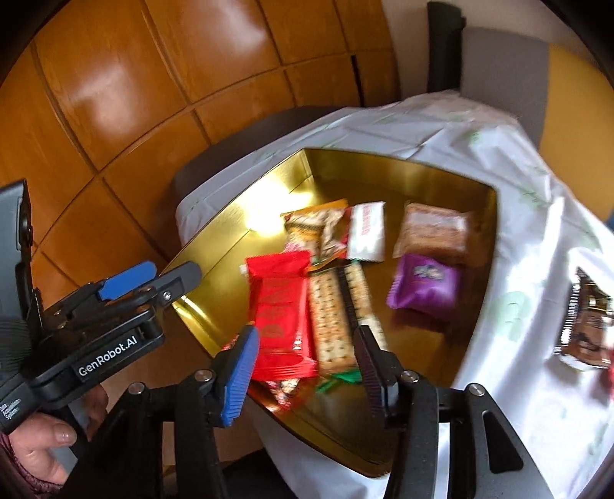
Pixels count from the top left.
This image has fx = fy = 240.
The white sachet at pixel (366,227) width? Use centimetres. Approx. 4 centimetres
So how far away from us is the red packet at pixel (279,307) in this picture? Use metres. Approx. 0.18 metres
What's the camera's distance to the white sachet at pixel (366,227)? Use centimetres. Approx. 23 centimetres
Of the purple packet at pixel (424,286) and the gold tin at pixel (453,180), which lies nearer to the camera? The purple packet
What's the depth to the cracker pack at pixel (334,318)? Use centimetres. Approx. 17 centimetres
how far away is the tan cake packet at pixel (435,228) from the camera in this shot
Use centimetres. Approx. 19 centimetres
